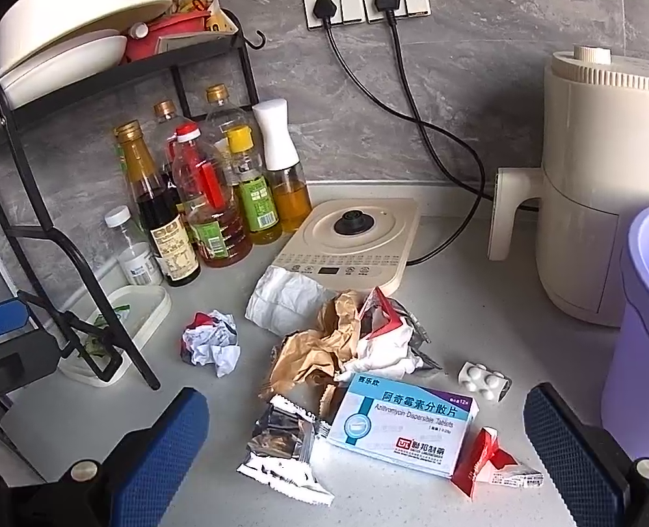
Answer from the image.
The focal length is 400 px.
Camera distance of the spot at pixel (300, 263)?

0.498 meters

Camera distance of the spot at pixel (579, 51)?

0.270 meters

Camera distance of the spot at pixel (553, 408)?

0.083 meters

Camera distance of the spot at pixel (278, 518)?

0.259 meters

Camera distance of the spot at pixel (304, 229)?

0.569 meters

Camera distance of the spot at pixel (566, 294)?

0.339 meters

